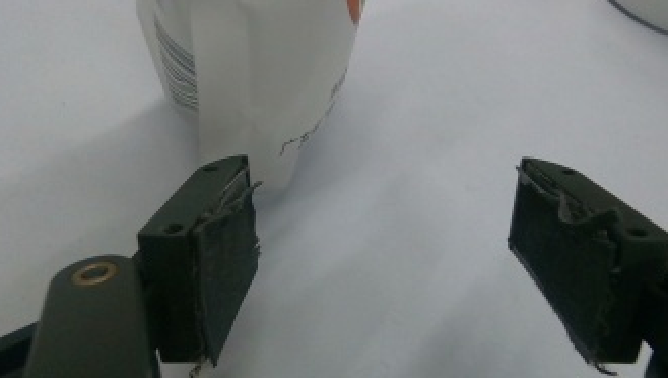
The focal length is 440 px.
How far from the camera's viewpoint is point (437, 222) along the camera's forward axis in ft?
0.457

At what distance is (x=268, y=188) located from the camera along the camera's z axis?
0.423 feet

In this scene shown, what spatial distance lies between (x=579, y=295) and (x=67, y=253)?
0.116 meters

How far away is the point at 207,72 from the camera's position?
9.6 centimetres

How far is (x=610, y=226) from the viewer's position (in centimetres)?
7.4

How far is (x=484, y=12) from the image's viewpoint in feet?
0.738

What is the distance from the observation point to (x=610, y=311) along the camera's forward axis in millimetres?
72

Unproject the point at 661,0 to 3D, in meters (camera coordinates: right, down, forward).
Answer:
(0.189, -0.108, 0.245)

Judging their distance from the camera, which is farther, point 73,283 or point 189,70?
point 189,70

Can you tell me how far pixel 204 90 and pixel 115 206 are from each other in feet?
0.150

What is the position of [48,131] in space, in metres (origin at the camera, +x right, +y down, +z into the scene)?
(-0.082, -0.017, 0.131)

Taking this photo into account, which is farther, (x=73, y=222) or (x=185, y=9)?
(x=73, y=222)

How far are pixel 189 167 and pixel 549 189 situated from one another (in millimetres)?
98

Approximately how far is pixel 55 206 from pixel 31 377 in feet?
0.256

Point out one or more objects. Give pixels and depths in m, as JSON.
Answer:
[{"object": "pouch", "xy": [250, 48], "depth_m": 0.093}]

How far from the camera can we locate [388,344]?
0.370ft

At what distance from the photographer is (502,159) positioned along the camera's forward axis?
0.536 feet

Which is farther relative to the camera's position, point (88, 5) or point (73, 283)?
point (88, 5)
